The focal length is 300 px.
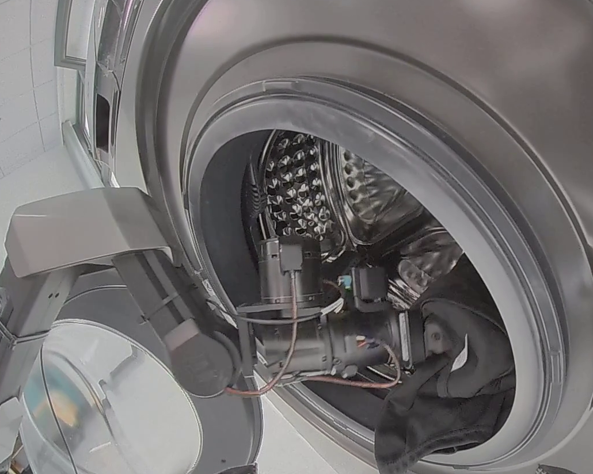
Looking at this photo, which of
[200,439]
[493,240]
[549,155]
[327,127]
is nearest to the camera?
[549,155]

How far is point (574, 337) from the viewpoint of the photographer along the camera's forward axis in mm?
75

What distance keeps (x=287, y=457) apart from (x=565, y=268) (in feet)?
2.926

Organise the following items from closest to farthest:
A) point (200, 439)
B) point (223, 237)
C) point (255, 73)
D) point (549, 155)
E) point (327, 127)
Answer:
point (549, 155) → point (327, 127) → point (255, 73) → point (223, 237) → point (200, 439)

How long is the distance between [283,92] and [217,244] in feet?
0.617

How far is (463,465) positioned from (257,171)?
313 mm

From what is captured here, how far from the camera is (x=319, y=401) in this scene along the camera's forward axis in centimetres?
32.0

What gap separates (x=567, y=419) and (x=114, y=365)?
44.6 cm

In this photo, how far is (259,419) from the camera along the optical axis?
1.189 ft

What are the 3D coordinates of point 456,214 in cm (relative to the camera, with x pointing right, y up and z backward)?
(5.5, 1.0, -9.7)

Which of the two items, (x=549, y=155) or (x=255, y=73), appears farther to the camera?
(x=255, y=73)

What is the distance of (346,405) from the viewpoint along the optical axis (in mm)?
303

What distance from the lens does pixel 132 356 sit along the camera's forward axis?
0.346 m

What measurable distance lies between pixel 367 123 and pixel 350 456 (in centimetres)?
43.6

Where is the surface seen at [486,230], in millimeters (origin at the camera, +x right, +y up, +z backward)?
(64, 5, -91)

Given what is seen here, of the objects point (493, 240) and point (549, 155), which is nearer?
point (549, 155)

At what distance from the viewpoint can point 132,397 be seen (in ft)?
1.134

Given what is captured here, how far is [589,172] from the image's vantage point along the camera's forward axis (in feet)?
0.195

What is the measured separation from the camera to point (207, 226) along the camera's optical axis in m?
0.277

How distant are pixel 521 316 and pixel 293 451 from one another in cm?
86.1

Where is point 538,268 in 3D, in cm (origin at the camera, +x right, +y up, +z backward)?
(8.1, -0.7, -8.1)

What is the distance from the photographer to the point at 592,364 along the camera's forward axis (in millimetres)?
71

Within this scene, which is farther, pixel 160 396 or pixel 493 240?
pixel 160 396
